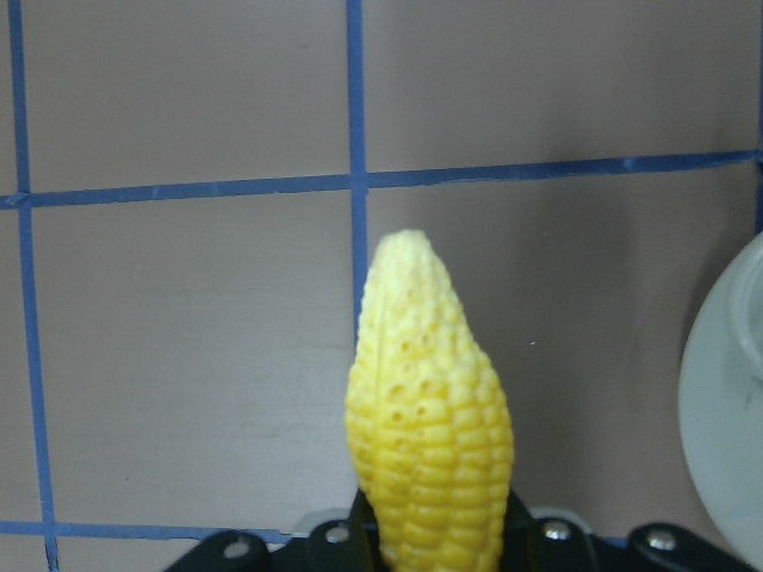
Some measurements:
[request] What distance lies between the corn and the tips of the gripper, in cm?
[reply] 4.1 centimetres
